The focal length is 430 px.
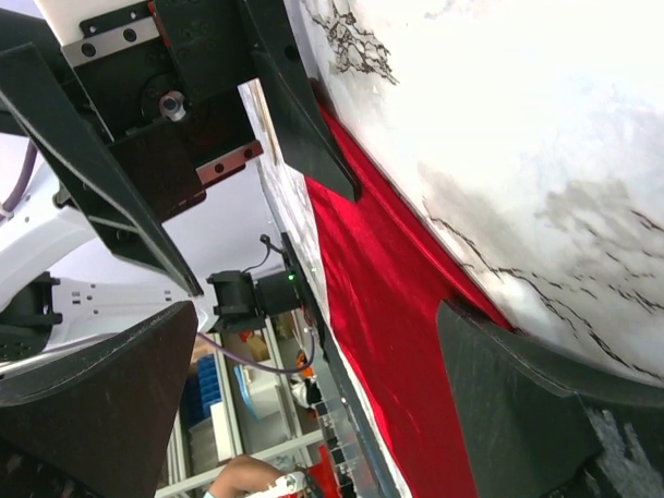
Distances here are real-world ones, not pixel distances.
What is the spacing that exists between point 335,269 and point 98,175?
0.181 m

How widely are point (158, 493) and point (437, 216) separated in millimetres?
2424

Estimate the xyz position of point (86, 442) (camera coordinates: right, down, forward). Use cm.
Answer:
(-4.8, 3.8, 8.3)

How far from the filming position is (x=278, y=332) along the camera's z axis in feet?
9.656

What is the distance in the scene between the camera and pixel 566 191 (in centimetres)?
8.2

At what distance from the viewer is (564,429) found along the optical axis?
0.225ft

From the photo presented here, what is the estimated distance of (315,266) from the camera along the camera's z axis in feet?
1.520

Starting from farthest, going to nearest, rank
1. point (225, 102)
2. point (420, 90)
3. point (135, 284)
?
point (135, 284), point (225, 102), point (420, 90)

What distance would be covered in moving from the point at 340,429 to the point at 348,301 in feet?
1.997

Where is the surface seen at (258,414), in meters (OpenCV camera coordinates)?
(-0.418, 0.947, 2.435)

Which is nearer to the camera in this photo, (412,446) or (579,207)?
(579,207)

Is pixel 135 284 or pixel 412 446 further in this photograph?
pixel 135 284

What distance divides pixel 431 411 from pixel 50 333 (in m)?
0.436

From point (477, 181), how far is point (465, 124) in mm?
15

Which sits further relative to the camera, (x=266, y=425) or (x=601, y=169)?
(x=266, y=425)

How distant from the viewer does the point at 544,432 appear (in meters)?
0.075

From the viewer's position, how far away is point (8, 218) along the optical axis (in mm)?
350

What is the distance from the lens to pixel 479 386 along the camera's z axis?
10.8 centimetres

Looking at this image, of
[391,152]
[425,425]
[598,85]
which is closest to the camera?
[598,85]

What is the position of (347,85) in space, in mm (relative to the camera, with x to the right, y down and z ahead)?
(7, -71, 187)

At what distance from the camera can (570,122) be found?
76 mm

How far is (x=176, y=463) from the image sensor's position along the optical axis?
2.188m

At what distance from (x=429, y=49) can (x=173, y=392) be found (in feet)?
0.399
